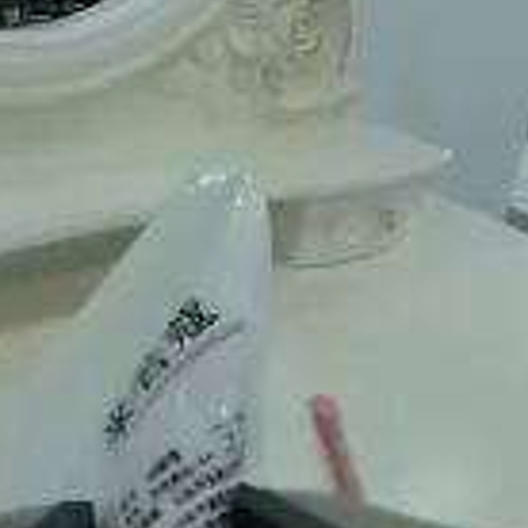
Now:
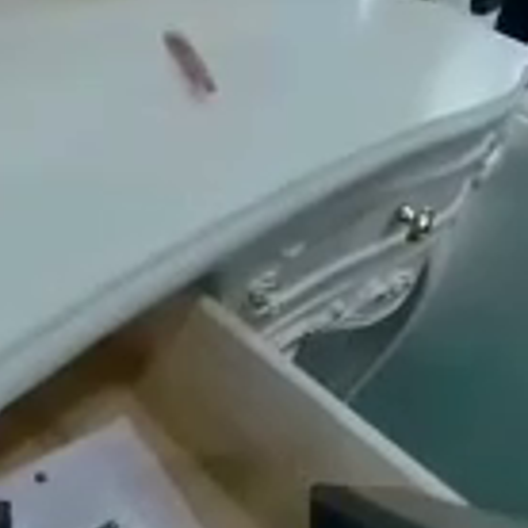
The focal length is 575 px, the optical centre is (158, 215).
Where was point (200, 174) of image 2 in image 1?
out of view
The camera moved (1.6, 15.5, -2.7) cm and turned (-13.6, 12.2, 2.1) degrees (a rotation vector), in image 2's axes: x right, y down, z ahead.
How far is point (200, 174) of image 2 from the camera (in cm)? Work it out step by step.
Same point in image 1: out of view, so can't triangulate
Depth: about 25.7 cm
